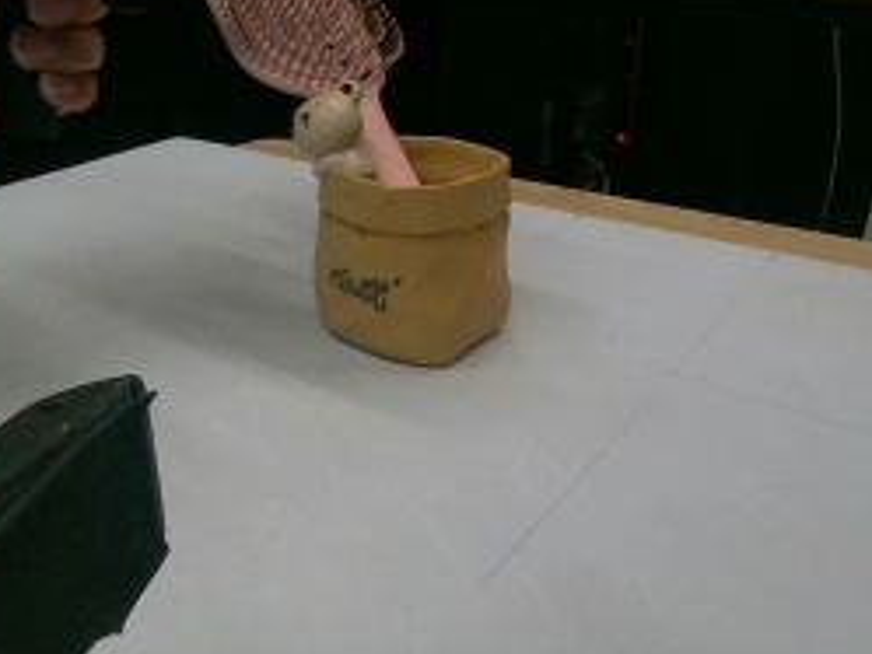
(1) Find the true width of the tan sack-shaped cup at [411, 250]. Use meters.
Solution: 0.078m
